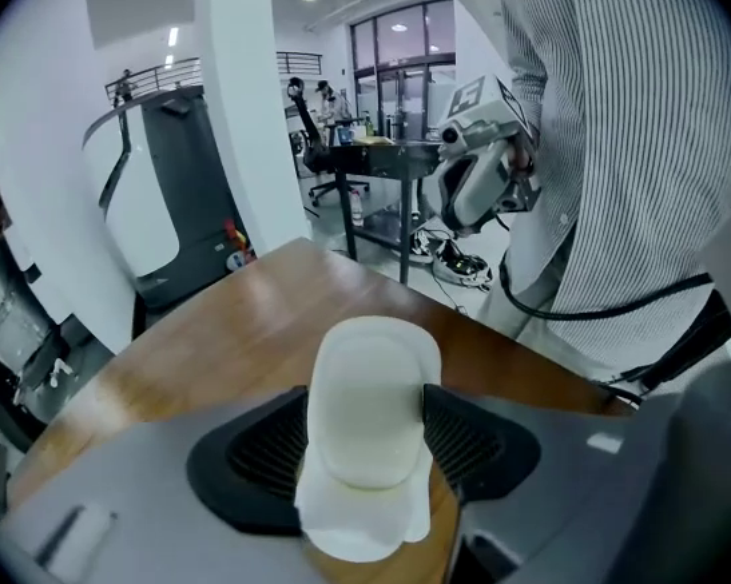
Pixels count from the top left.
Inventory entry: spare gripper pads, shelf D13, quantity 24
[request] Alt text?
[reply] Wide-angle view of a gripper grasping a whitish object above a wooden tabletop in a bright indoor workspace.
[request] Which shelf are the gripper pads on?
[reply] The spare gripper pads are on shelf D13.
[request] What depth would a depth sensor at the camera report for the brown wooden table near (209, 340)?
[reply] 22.7 cm
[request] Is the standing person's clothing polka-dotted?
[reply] No, it's striped.
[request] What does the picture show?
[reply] A gripper with black ribbed fingers holds a pale, rounded object over a wooden table, while a person in striped clothing stands nearby holding a device.
